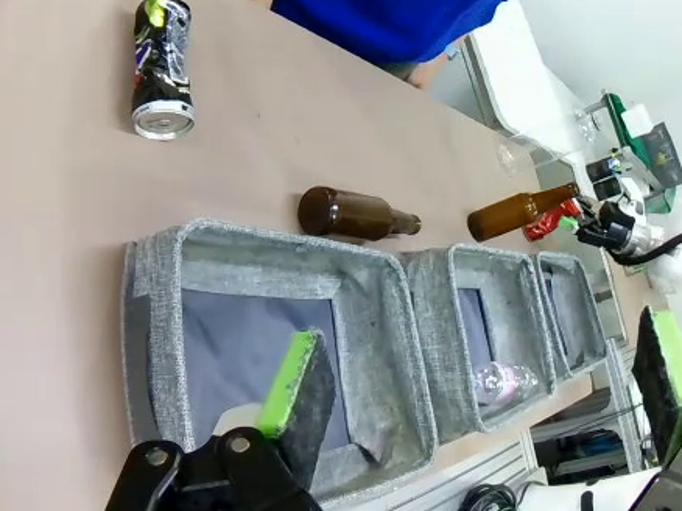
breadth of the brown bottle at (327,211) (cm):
4.7
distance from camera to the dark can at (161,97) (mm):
452
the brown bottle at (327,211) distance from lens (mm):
587
